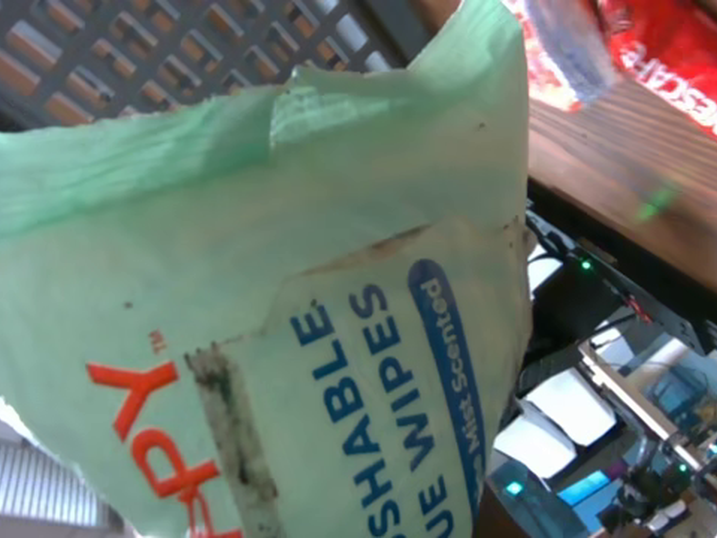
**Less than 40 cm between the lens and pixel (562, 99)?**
Yes.

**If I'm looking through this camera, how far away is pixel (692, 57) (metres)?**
0.157 m or so.

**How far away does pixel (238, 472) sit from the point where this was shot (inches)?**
The camera is 2.2 in from pixel (238, 472).

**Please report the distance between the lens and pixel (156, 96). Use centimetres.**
That's 33.9 cm.

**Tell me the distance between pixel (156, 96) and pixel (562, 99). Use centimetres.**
26.7 cm or so.

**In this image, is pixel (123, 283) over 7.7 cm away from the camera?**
No.

